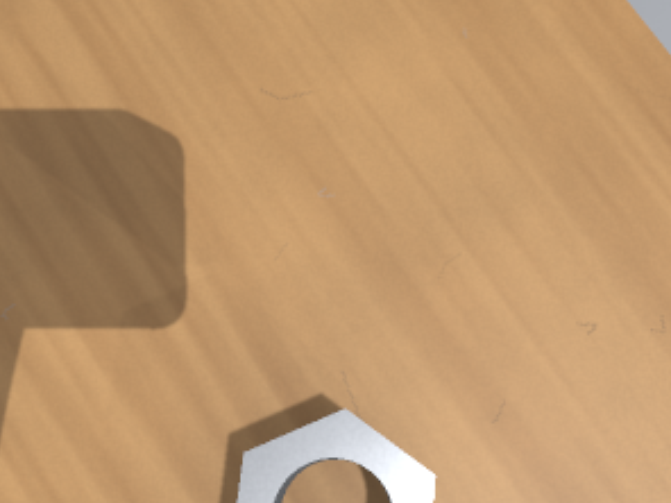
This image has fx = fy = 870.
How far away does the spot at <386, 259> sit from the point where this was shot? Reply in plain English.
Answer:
Depth: 168 millimeters.
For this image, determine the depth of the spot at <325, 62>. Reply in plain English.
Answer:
Estimated at 178 millimeters.
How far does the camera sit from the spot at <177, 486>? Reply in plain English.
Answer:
158 millimeters from the camera.
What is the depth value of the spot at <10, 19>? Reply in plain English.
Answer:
Roughly 183 millimeters from the viewpoint.
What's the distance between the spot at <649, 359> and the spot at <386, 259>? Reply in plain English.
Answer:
I get 52 millimeters.
